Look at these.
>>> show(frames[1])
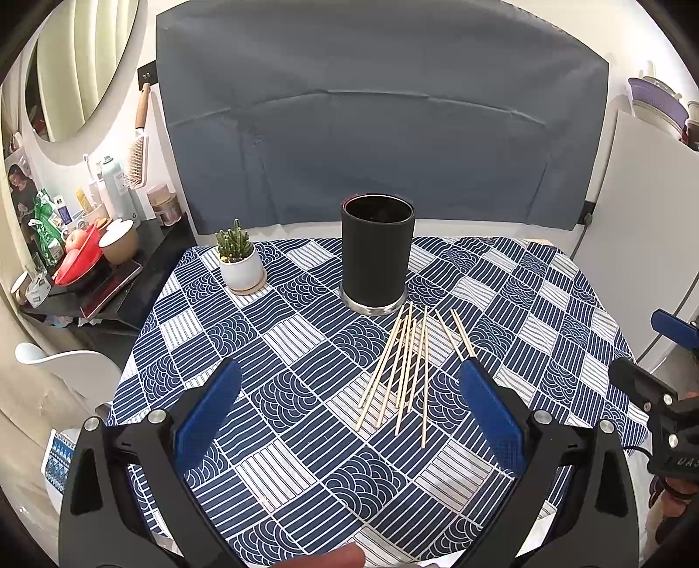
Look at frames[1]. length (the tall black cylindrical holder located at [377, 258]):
0.20m.
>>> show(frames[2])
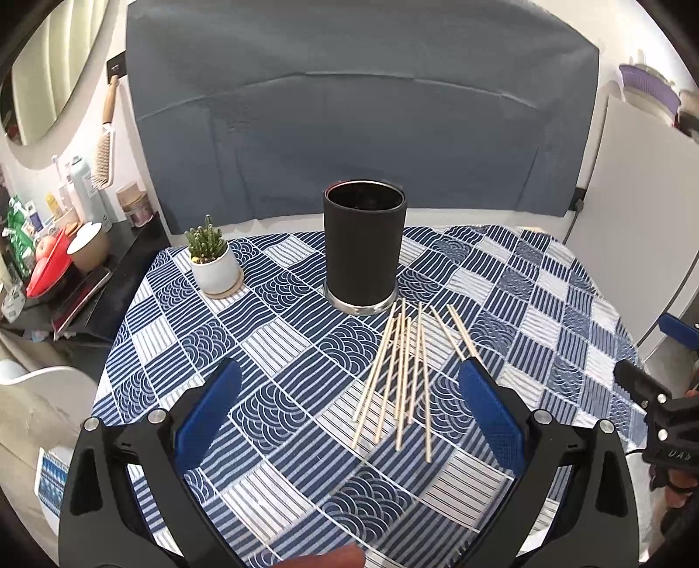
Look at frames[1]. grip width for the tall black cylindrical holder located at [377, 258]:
0.10m.
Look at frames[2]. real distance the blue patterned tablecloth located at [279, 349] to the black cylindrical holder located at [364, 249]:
0.17m.
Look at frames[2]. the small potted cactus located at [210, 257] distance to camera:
0.38m.
